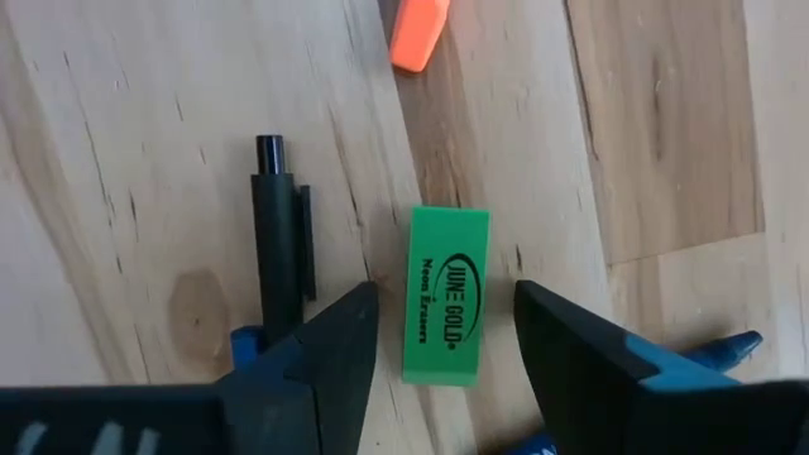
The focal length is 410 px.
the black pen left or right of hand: Left
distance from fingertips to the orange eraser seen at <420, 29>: 6.5 cm
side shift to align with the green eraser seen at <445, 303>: Left 0.3 cm
